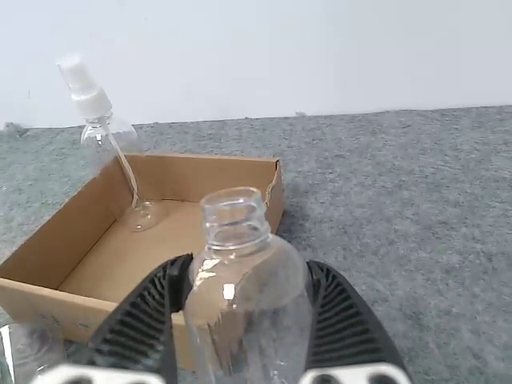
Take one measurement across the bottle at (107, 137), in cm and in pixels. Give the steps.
True size ≈ 14.6 cm
Opposite edges: (67, 57), (153, 227)
Size in the image = √((153 - 67)² + (227 - 57)²) = 191 px
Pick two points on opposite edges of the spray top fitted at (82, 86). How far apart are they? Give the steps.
True size ≈ 1.8 cm
Opposite edges: (71, 93), (94, 81)
Size in the image = √((94 - 71)² + (93 - 81)²) = 26 px
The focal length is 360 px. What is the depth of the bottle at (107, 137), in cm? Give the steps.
Depth = focal length × true size / size in the image = 360 × 14.6 / 191 = 27.5 cm
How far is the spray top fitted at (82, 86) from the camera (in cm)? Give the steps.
Depth = focal length × true size / size in the image = 360 × 1.8 / 26 = 24.9 cm
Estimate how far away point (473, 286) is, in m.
0.23
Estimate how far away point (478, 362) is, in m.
0.20
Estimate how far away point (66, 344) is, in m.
0.23
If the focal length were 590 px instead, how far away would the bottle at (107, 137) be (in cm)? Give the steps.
Depth = focal length × true size / size in the image = 590 × 14.6 / 191 = 45.1 cm
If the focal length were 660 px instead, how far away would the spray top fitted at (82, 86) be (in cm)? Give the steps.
Depth = focal length × true size / size in the image = 660 × 1.8 / 26 = 45.7 cm
